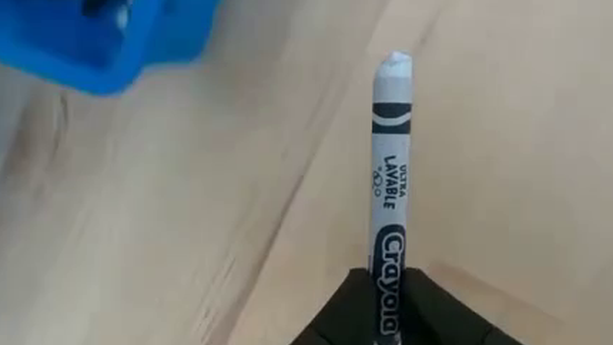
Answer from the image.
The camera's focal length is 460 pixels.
how far away is the spot at pixel (325, 292) from the camera in this shot 140 millimeters
Identify the one closer to the camera: the spot at pixel (388, 247) or the spot at pixel (508, 80). The spot at pixel (388, 247)
Find the depth of the spot at pixel (305, 238). 140 millimeters
what's the real distance the spot at pixel (305, 238) to the spot at pixel (205, 320) 42 millimeters
Find the distance between the spot at pixel (205, 320) and the camera. 147 millimeters
For this image, determine the depth of the spot at pixel (97, 274). 153 millimeters
Tell me the distance between the camera and the spot at pixel (378, 136). 94 millimeters
